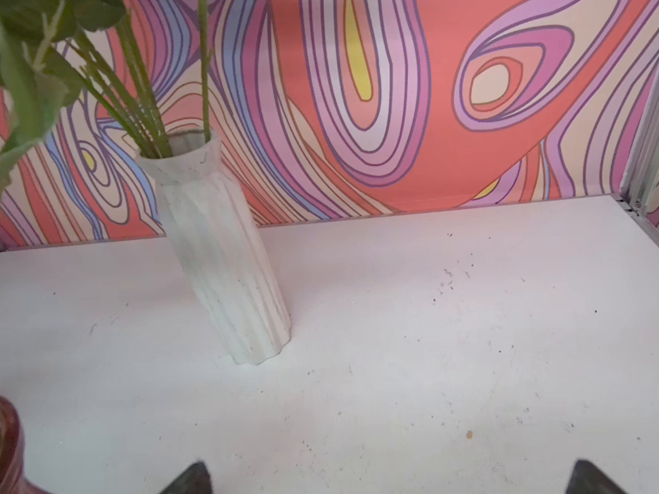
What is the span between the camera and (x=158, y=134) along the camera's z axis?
34.5cm

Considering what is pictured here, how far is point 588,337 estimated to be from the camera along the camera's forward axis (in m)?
0.386

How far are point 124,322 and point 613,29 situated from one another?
0.786 m

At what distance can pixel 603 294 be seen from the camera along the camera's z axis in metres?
0.427

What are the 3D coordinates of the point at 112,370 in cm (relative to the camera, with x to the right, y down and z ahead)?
(-25.9, 14.3, 49.8)

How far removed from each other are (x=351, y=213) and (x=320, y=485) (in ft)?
1.488

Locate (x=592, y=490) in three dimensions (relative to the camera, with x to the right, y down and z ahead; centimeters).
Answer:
(5.8, 5.0, 7.2)

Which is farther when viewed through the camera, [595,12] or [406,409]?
[595,12]

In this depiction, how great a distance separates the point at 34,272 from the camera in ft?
2.350

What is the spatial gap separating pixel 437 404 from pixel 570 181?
1.555 ft

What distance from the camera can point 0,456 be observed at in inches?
6.59

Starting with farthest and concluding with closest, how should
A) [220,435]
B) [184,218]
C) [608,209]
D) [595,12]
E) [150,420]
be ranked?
[608,209]
[595,12]
[150,420]
[220,435]
[184,218]

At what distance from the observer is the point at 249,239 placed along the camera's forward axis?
1.283 ft

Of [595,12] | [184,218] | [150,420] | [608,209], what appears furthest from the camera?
[608,209]

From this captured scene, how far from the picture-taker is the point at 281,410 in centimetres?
40.2

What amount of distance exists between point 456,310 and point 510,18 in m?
0.392

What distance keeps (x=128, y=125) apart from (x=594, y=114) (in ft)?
2.060

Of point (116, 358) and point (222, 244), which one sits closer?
point (222, 244)

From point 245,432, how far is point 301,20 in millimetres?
506

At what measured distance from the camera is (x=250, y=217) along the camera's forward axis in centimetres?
39.1

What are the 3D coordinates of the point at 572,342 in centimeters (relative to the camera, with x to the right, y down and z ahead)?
(27.5, 10.2, 38.6)

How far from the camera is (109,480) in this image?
38.5cm

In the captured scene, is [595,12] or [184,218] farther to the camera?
[595,12]
